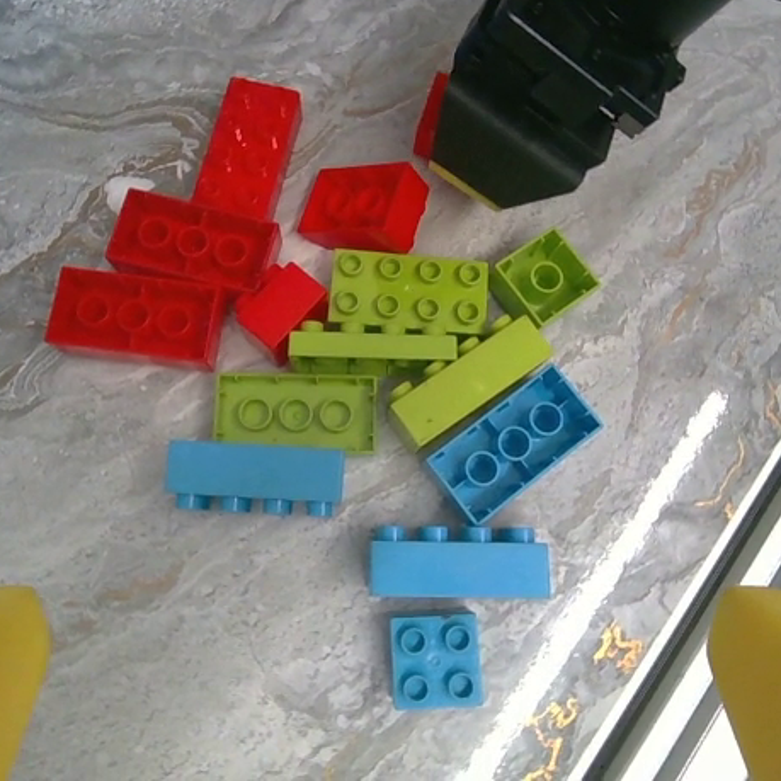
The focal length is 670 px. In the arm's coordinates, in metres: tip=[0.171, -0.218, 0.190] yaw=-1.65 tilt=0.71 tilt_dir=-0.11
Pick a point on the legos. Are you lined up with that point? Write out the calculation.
Legos: at (376, 364)
Where the gripper would land if lowered straight down: (368, 581)
Gap right in the image ≈ 0.004 m
Gap up in the image ≈ 0.084 m
Image right, in the arm's axes = (cos(yaw), sin(yaw)) = (cos(-1.65), sin(-1.65)) = (-0.079, -0.997)
Image up, in the arm's axes = (-sin(yaw), cos(yaw)) = (0.997, -0.079)
Move = gap right × image right + gap up × image up = 0.004 × (-0.079, -0.997) + 0.084 × (0.997, -0.079) = (0.083, -0.011) m
New position = tip + move = (0.171, -0.218) + (0.083, -0.011) = (0.254, -0.229) m
Length of the move = √(0.083² + (-0.011)²) = 0.084 m
Lined up (within 0.02 m)? 0.084 ≥ 0.02, so no
